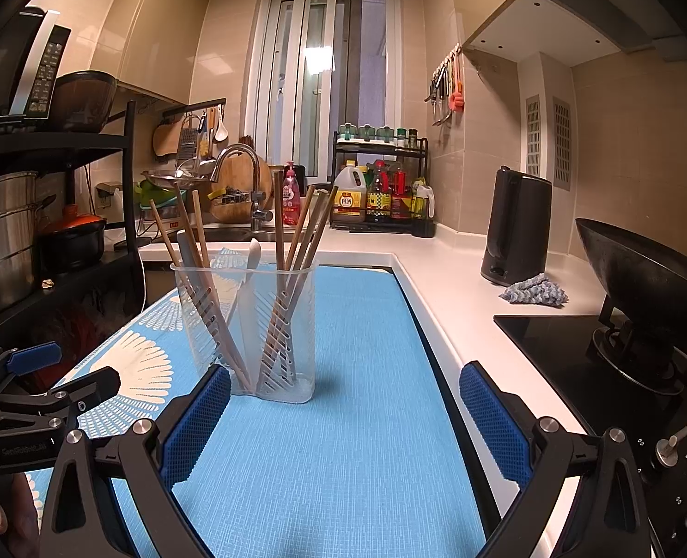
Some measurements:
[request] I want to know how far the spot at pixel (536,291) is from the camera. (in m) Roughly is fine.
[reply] 0.45 m.
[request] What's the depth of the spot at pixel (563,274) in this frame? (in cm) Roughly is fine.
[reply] 65 cm.
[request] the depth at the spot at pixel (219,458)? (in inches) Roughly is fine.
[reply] 8 in.
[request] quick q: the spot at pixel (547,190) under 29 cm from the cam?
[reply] No.
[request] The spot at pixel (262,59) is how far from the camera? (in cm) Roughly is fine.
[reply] 115 cm.
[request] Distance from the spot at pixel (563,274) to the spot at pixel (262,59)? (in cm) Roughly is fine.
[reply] 167 cm.
